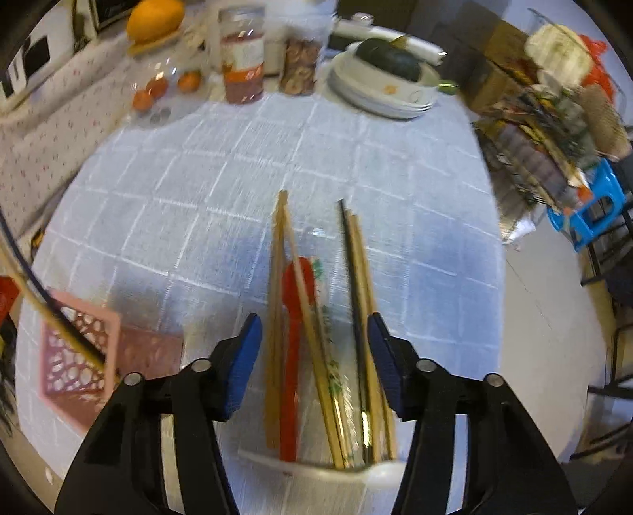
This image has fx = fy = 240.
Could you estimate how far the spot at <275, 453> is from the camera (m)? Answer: 0.150 meters
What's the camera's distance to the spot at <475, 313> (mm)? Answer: 218 millimeters
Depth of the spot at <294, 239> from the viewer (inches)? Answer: 8.6 inches
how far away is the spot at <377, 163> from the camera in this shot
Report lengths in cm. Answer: 26.9 centimeters
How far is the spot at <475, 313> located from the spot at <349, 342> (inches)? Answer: 5.8 inches
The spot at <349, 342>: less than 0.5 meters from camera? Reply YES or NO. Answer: YES
